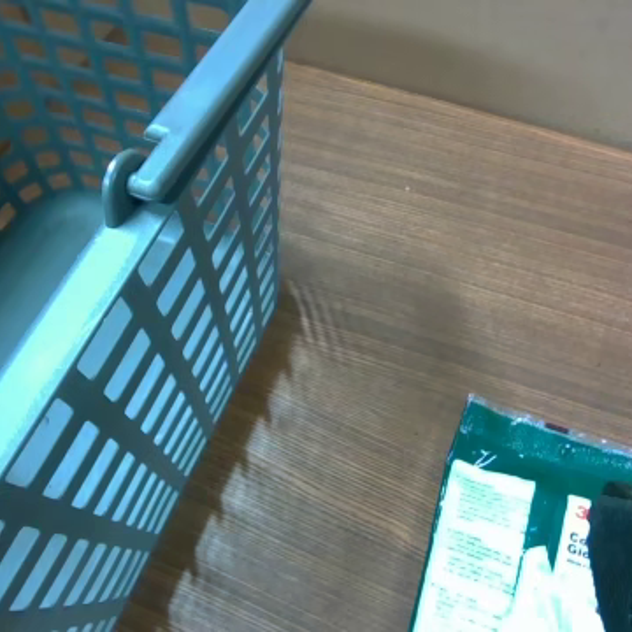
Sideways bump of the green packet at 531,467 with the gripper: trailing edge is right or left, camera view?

left

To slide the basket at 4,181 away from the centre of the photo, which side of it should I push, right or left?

right

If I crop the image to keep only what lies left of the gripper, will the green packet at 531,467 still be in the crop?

no

